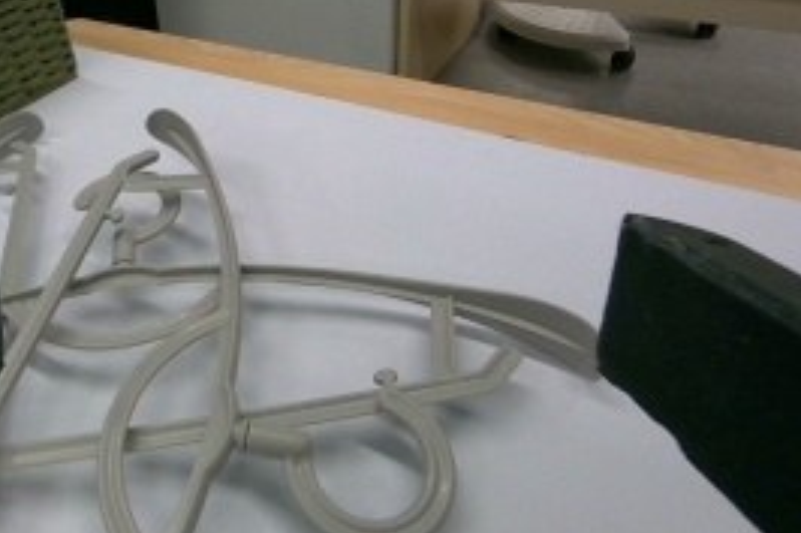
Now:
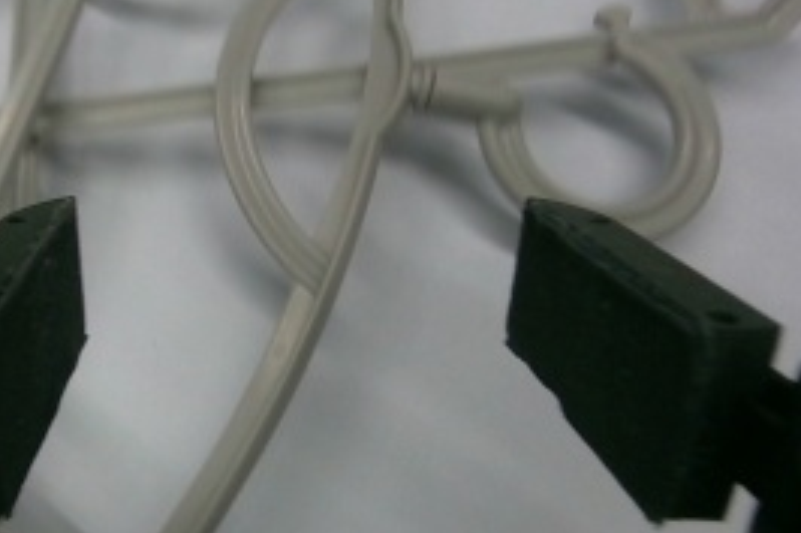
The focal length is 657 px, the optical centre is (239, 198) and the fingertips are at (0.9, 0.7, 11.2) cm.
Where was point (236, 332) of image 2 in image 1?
out of view
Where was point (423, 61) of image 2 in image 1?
[251, 413]
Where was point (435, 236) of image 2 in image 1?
out of view
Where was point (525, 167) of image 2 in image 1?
[315, 494]
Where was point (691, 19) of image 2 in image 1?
[437, 378]
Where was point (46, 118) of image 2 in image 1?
out of view
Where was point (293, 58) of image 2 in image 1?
[173, 408]
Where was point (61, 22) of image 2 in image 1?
[6, 385]
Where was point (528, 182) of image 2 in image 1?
[317, 505]
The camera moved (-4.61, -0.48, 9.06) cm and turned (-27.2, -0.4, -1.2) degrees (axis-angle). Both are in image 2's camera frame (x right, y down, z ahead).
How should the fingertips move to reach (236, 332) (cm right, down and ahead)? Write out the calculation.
In image 1: out of view, so can't triangulate
Estimated depth ≈ 17.6 cm
Right of the camera = (x - centre x) * depth / focal length = (236 - 239) * 17.6 / 657 = -0.1 cm
Down from the camera = (y - centre y) * depth / focal length = (332 - 198) * 17.6 / 657 = 3.6 cm
From the fingertips = (right, down, depth) - fingertips = (-0.1, 3.6, 17.6) - (0.9, 0.7, 11.2) = (-1.0, 2.9, 6.4) cm
Between the fingers? no
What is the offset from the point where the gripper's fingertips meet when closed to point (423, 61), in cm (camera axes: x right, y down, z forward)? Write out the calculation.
In image 1: (251, 413)
Lens distortion: small
Without the rotation = (251, 413) rotated by (27.2, 0.4, 1.2) degrees = (254, 93)
Disparity in x = 254 - 423 = -169 px
Pixels from centre = 254 - 239 = 15 px
Depth = (focal length * move right - pixels from centre * move ahead) / disparity = (657 * (-4.61) - 15 * 9.06) / (-169) = (-3028.77 - 135.9) / (-169) = -3164.67 / (-169) = 18.7 cm
Right of the camera = (x - centre x) * depth / focal length = (423 - 239) * 18.7 / 657 = 5.2 cm
Down from the camera = (y - centre y) * depth / focal length = (61 - 198) * 18.7 / 657 = -3.9 cm
From the fingertips = (right, down, depth) - fingertips = (5.2, -3.9, 18.7) - (0.9, 0.7, 11.2) = (4.3, -4.6, 7.5) cm
Between the fingers? no
